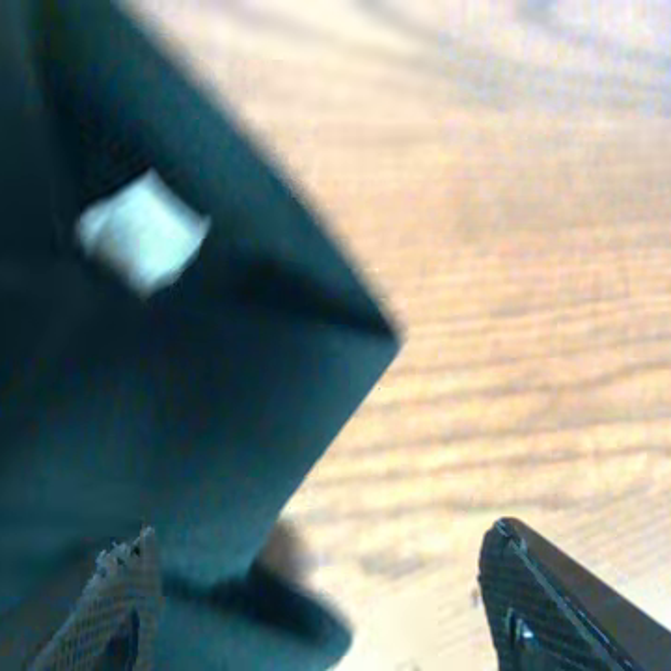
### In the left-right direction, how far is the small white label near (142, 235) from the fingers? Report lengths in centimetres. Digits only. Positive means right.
-6.0

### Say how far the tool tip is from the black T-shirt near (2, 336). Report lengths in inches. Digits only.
5.0

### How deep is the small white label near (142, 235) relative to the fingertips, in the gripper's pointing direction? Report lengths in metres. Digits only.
0.125

